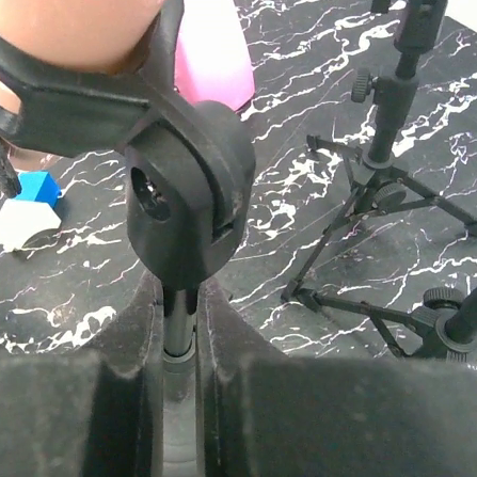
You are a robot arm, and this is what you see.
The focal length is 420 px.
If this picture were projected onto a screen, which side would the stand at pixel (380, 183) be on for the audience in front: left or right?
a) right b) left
a) right

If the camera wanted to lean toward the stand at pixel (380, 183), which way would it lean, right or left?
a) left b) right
b) right

